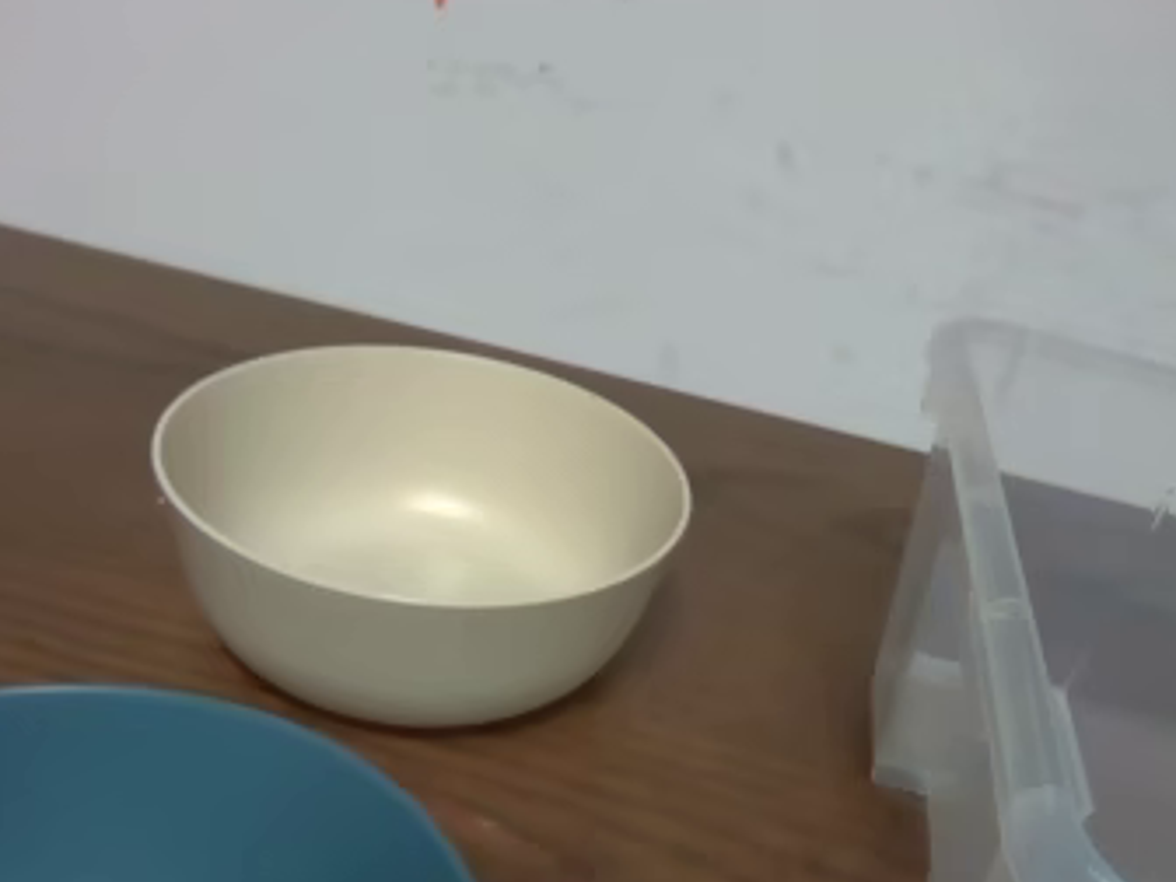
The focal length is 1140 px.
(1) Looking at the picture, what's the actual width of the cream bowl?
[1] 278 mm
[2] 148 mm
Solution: [2] 148 mm
